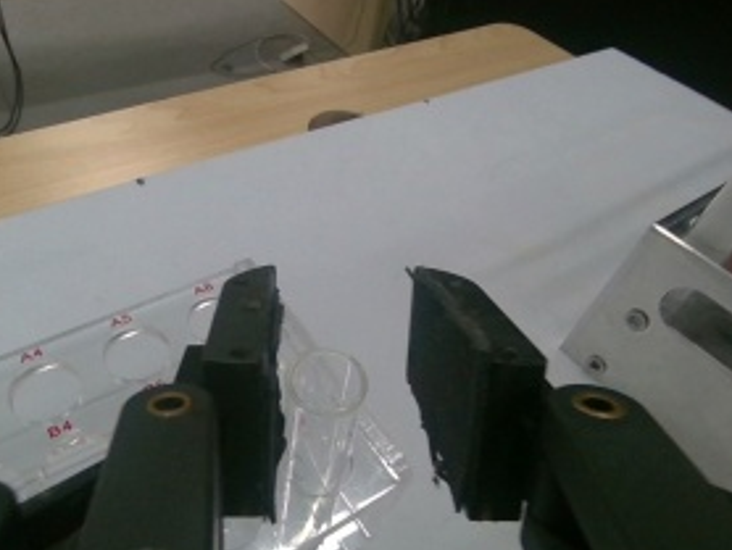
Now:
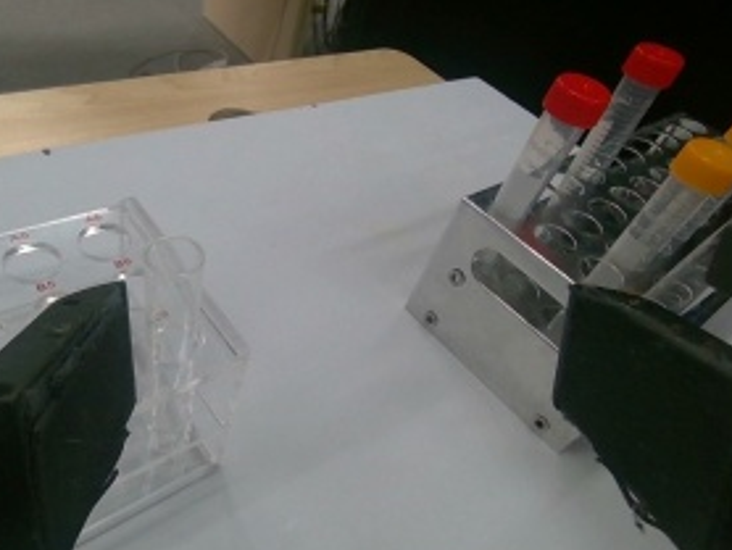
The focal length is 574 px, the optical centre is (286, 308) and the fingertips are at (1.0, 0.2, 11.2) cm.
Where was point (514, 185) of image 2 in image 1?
[726, 207]
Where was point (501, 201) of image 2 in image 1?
[706, 227]
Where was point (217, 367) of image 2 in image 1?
[371, 493]
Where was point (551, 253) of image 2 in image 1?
out of view
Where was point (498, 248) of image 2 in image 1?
[704, 288]
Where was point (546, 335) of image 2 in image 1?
out of view
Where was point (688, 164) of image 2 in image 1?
out of view
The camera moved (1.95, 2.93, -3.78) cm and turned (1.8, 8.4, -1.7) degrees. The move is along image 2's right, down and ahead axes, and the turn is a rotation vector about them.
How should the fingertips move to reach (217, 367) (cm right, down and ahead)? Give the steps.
In image 1: (371, 493)
Lens distortion: small
Corrected for the turn = (371, 493) rotated by (-1.8, -8.4, 1.7) degrees = (281, 512)
Disparity in y = 512 - 367 = 145 px
Pixels from centre = 512 - 308 = 204 px
Depth = (focal length * move down - pixels from centre * move ahead) / disparity = (574 * 2.93 - 204 * (-3.78)) / 145 = (1681.82 - (-771.12)) / 145 = 2452.94 / 145 = 16.9 cm
Right of the camera = (x - centre x) * depth / focal length = (217 - 286) * 16.9 / 574 = -2.0 cm
Down from the camera = (y - centre y) * depth / focal length = (367 - 308) * 16.9 / 574 = 1.7 cm
Offset = (right, down, depth) - fingertips = (-2.0, 1.7, 16.9) - (1.0, 0.2, 11.2) = (-3.0, 1.5, 5.7) cm
Would closing now pinch that exact spot? no
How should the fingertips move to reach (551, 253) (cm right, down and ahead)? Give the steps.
In image 1: out of view, so can't triangulate
Estimated depth: about 23.6 cm
Right of the camera = (x - centre x) * depth / focal length = (551 - 286) * 23.6 / 574 = 10.9 cm
Down from the camera = (y - centre y) * depth / focal length = (253 - 308) * 23.6 / 574 = -2.3 cm
Offset = (right, down, depth) - fingertips = (10.9, -2.3, 23.6) - (1.0, 0.2, 11.2) = (9.9, -2.5, 12.4) cm
Would closing now pinch that exact spot? no
